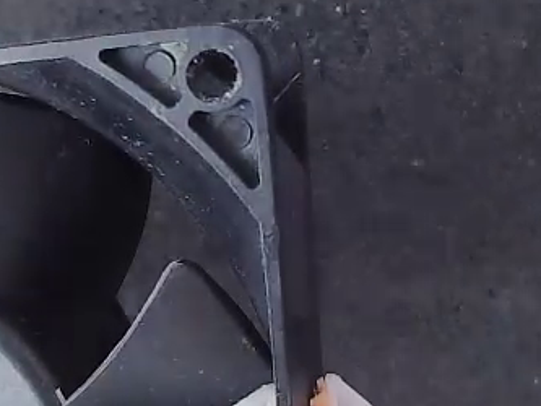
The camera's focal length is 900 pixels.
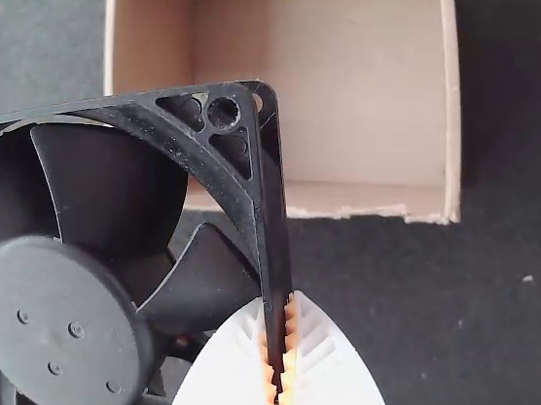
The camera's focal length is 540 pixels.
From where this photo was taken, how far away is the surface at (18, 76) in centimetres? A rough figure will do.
42 centimetres.
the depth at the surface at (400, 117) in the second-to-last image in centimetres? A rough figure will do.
17 centimetres.
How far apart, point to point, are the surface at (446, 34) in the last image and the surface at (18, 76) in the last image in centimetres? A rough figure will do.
37 centimetres.
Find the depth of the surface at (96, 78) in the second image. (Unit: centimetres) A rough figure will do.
38 centimetres.
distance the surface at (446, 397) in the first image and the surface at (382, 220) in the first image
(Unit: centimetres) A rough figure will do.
4 centimetres.
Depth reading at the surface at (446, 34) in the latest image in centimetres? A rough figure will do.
21 centimetres.
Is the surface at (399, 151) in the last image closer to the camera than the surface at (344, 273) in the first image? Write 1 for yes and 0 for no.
0
